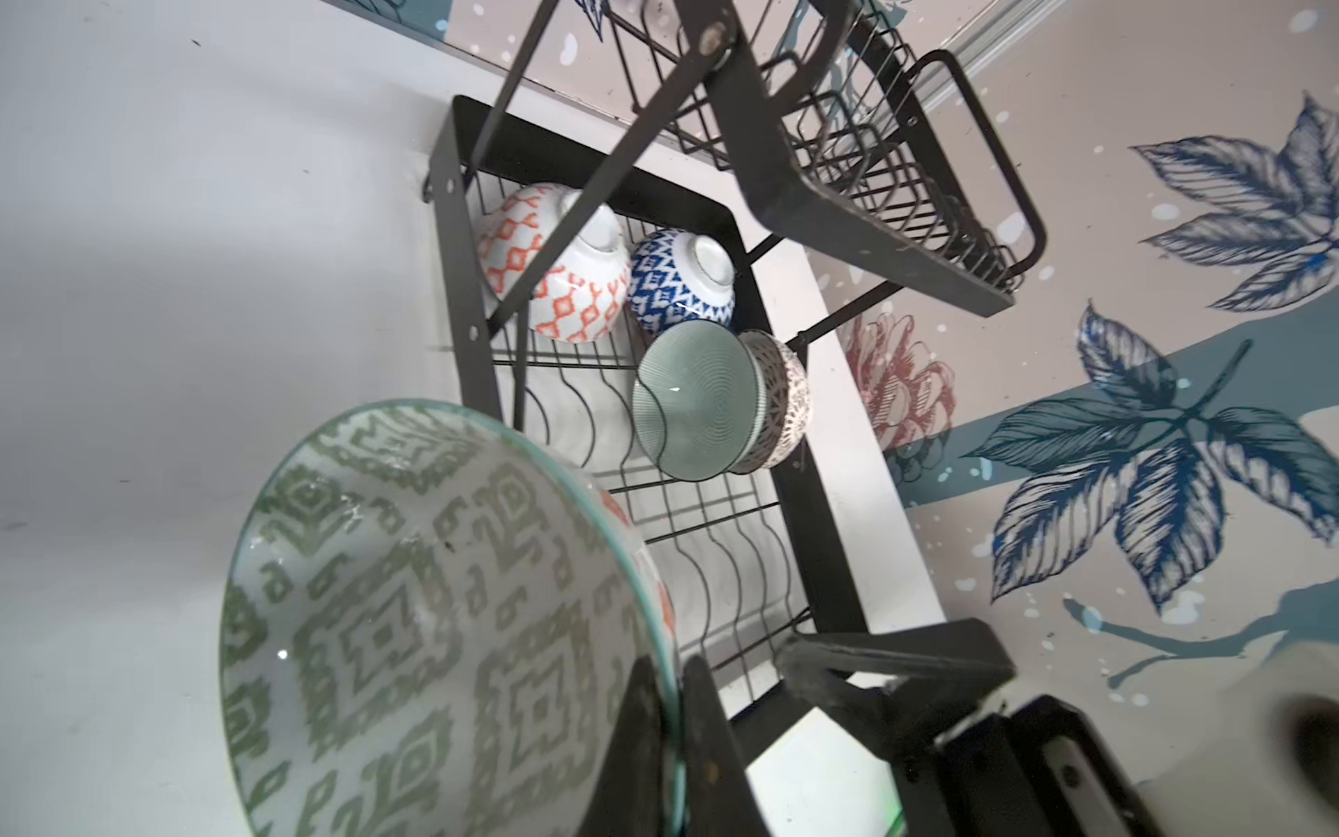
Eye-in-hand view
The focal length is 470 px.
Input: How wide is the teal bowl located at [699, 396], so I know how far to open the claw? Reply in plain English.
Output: From the image, the width of the teal bowl located at [699, 396] is estimated at 11.4 cm.
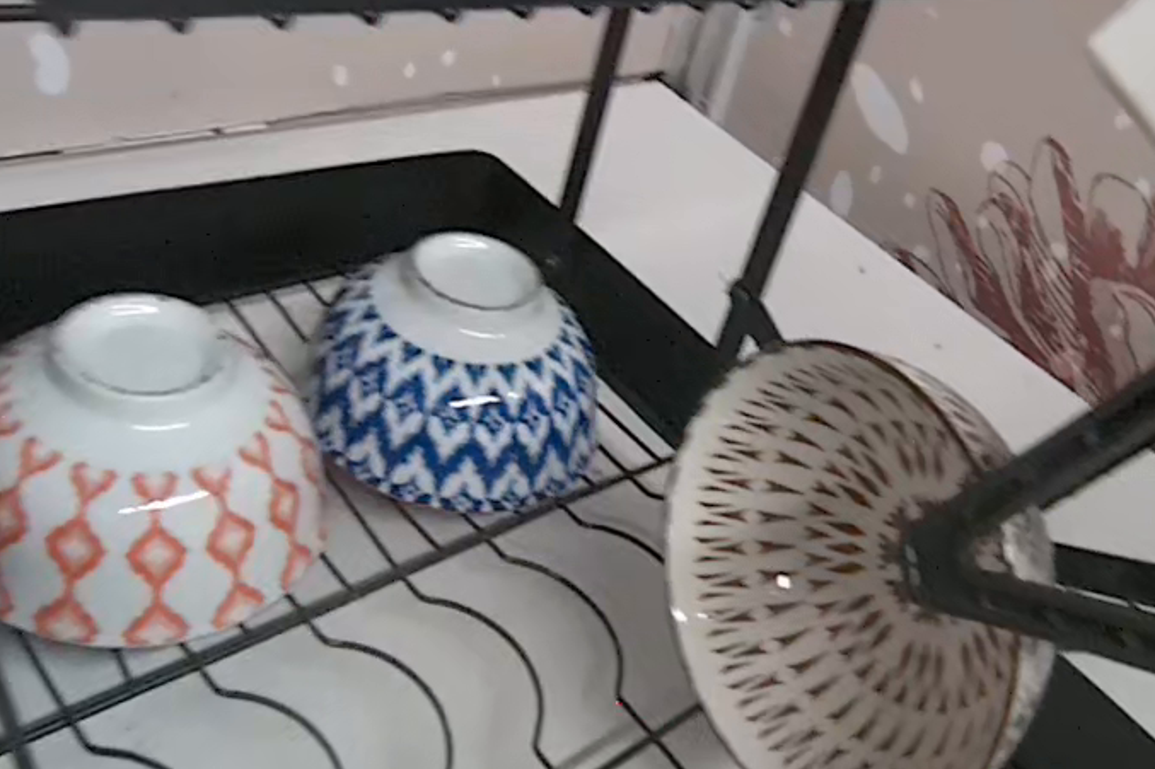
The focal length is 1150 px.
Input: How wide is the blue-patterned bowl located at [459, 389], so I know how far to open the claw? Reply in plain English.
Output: From the image, the width of the blue-patterned bowl located at [459, 389] is estimated at 9.5 cm.
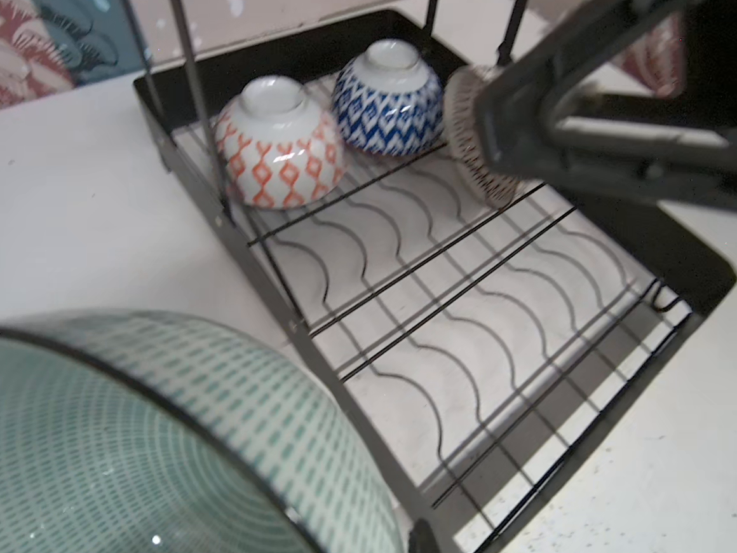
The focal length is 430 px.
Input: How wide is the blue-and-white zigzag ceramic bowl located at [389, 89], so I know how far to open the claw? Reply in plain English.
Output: From the image, the width of the blue-and-white zigzag ceramic bowl located at [389, 89] is estimated at 10.0 cm.
